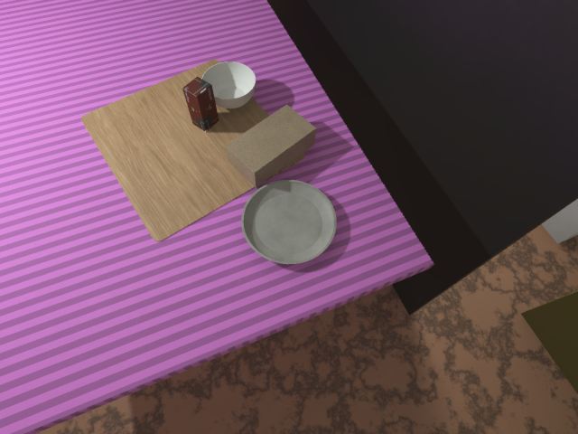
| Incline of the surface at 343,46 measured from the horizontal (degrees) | 90 degrees |
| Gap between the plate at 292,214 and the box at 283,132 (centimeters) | 1.3 centimetres |
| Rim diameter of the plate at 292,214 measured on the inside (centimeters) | 17.0 centimetres |
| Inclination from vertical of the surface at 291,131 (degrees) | 90 degrees |
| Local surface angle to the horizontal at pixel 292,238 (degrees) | 0 degrees |
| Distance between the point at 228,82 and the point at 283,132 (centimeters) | 22.6 centimetres |
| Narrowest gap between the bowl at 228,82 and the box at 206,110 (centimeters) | 0.7 centimetres |
